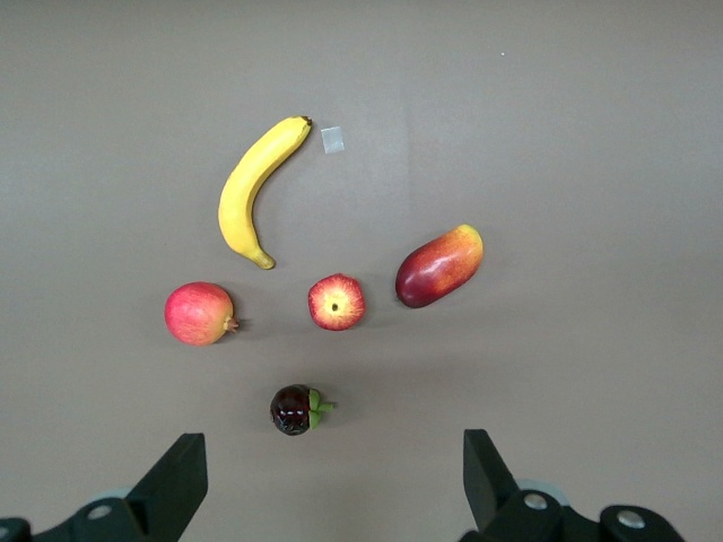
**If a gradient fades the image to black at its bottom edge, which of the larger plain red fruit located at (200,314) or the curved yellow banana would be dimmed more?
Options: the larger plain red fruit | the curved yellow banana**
the larger plain red fruit

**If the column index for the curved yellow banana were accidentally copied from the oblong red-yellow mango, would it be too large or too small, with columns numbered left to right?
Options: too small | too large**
too large

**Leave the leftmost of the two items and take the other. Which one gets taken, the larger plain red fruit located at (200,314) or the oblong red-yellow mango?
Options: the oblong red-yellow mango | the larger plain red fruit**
the oblong red-yellow mango

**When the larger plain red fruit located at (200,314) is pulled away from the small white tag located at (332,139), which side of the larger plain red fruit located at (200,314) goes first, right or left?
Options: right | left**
left

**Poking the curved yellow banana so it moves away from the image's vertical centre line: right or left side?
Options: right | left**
right

